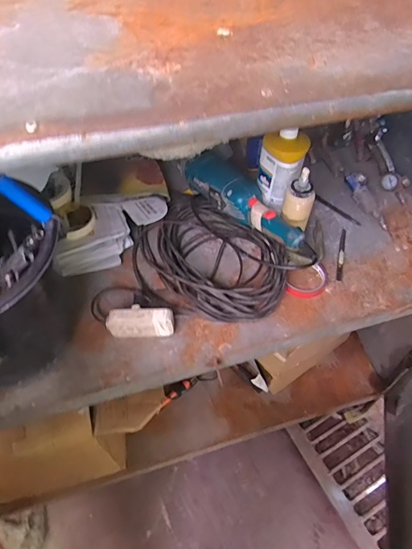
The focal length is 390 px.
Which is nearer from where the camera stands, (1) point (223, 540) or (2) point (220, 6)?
(2) point (220, 6)

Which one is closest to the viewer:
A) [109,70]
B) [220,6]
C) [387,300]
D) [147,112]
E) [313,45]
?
[147,112]

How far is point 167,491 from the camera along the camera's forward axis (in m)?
1.30

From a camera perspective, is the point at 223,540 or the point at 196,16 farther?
the point at 223,540

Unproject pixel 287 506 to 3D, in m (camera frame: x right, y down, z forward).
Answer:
(0.261, 0.738, 1.267)

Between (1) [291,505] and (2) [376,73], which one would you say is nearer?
(2) [376,73]

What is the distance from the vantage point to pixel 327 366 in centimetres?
124.2

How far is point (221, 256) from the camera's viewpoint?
2.601 feet

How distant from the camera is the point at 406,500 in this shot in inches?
38.06

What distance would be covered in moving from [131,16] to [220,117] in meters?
0.17

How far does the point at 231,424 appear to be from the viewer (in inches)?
45.26

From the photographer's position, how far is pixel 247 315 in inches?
26.76

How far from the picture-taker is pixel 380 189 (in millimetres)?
927

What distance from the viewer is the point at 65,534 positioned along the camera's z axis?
1.26 meters

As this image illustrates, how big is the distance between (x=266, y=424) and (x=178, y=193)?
2.308 feet

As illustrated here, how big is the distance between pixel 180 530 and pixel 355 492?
23.71 inches

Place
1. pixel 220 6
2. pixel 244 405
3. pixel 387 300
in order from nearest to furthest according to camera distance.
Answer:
pixel 220 6 < pixel 387 300 < pixel 244 405

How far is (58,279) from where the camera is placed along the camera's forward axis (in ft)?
1.97

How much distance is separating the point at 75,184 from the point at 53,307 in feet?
1.13

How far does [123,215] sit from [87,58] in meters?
0.50

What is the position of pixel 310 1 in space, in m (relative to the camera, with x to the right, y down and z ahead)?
(0.111, -0.289, 0.403)

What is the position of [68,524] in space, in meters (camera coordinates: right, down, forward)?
(-0.431, 0.787, 1.279)

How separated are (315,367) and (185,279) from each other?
707 millimetres
